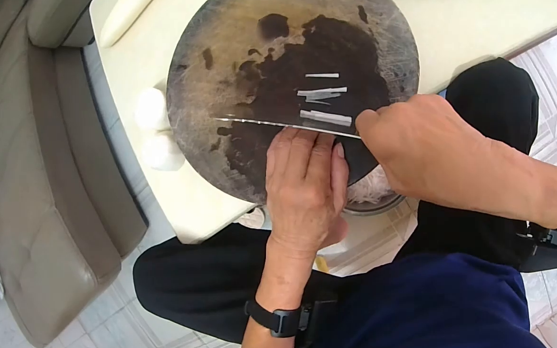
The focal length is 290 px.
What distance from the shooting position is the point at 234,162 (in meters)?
0.343

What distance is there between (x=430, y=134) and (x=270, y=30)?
0.239m

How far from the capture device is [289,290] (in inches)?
11.84

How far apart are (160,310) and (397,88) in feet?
1.363

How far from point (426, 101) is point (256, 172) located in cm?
20.5

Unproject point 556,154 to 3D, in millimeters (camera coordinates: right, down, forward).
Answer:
(874, -89, 618)

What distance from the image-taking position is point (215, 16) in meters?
0.342

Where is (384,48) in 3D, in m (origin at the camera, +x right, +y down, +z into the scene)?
(0.111, -0.142, 0.287)

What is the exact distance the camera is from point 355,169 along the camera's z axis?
0.308 meters

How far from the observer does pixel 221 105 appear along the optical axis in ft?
1.131

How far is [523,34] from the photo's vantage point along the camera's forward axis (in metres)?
0.265

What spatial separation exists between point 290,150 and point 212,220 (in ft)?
0.615

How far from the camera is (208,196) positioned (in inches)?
15.84

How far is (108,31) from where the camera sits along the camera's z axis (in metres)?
0.413

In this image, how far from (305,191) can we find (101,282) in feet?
2.333

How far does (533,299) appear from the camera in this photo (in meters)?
0.665

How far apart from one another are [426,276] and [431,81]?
0.815 ft

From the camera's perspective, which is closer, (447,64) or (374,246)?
(447,64)

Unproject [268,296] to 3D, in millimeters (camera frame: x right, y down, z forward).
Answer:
(-14, 134, 304)
